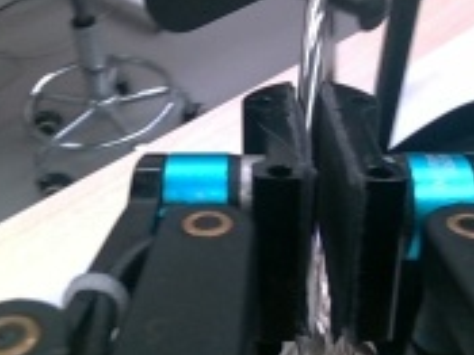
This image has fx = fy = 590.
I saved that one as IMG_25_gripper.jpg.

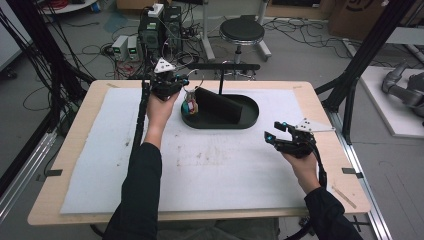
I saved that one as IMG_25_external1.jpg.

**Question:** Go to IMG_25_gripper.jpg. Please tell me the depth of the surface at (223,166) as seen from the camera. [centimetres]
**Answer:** 9

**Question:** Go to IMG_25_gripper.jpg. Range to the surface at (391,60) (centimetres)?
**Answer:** 24

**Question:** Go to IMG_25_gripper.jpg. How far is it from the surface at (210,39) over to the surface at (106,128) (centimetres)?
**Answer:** 48

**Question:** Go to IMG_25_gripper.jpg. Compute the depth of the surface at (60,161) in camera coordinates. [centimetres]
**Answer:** 128

